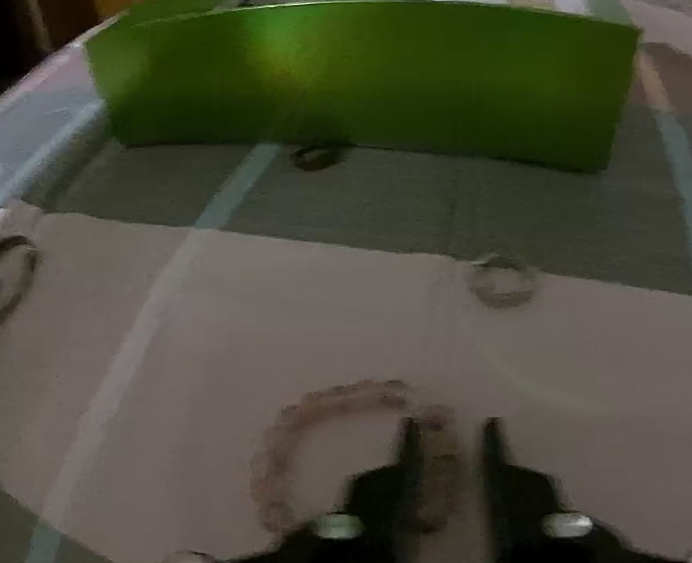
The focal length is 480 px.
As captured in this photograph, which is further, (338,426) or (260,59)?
(260,59)

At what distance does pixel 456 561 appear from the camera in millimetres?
105

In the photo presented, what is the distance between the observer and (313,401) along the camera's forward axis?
0.142m

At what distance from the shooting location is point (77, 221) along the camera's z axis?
226mm

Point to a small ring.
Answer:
(502,283)

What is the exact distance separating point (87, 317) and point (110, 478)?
0.073m

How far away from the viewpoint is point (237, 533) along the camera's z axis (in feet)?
0.385

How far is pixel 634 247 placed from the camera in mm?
165

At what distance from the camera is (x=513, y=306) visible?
6.07 inches

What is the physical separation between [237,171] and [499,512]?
0.643ft

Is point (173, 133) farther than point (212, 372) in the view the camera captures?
Yes

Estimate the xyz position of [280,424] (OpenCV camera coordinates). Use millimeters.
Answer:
(-20, 41, 138)

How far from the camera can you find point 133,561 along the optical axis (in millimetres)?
114

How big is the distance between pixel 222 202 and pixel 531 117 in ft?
0.459

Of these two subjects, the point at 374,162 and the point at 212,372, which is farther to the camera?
the point at 374,162

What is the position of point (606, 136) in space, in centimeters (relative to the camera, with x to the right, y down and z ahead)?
(10.8, -6.5, 17.9)

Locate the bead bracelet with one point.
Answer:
(331,399)

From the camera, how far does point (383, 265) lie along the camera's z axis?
6.85 inches

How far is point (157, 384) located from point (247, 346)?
0.035m
